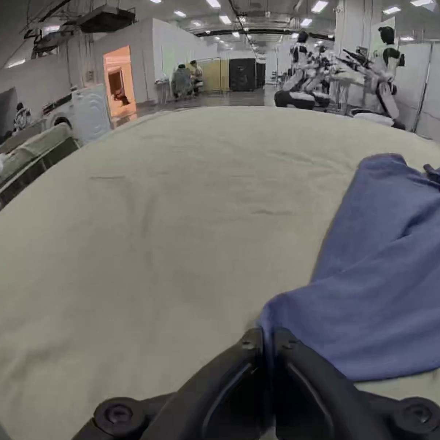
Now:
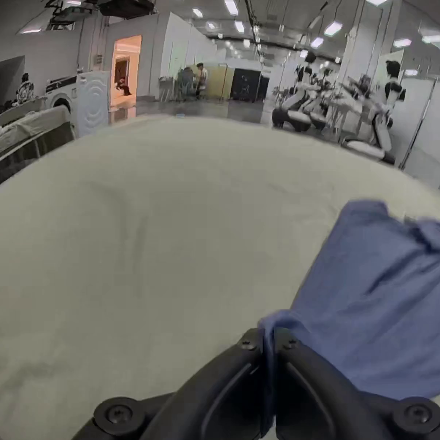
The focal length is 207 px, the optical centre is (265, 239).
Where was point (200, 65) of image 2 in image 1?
[193, 63]
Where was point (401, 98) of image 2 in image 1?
[401, 64]
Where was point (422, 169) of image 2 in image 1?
[434, 131]
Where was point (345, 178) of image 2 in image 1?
[357, 140]
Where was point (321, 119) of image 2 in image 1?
[324, 96]
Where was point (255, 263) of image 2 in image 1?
[273, 221]
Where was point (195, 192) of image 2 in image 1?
[204, 166]
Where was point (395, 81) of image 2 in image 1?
[392, 47]
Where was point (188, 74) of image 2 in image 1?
[183, 73]
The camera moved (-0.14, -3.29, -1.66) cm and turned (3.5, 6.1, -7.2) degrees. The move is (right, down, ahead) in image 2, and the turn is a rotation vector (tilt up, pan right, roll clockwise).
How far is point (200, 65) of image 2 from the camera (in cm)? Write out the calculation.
Same point in image 1: (193, 63)
Lens distortion: too large to triangulate
Estimated depth ≈ 500.9 cm
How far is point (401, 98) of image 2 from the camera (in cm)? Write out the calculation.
Same point in image 1: (401, 64)
Lens distortion: too large to triangulate
Estimated depth ≈ 174.1 cm
